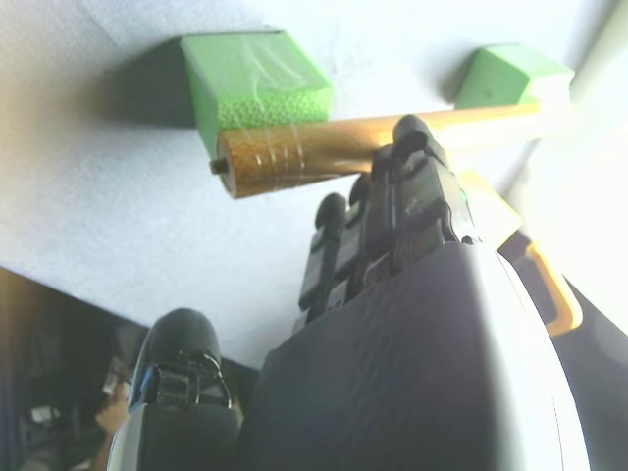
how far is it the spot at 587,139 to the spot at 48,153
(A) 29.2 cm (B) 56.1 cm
B
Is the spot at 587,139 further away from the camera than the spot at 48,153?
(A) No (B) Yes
B
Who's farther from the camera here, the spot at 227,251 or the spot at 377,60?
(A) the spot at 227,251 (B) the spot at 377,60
A
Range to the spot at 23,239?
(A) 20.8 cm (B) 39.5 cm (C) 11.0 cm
A
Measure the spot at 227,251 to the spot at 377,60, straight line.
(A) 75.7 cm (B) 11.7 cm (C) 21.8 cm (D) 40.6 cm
C
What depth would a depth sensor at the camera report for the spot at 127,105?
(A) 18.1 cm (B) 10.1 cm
A
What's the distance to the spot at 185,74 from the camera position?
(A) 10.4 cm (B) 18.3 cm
B
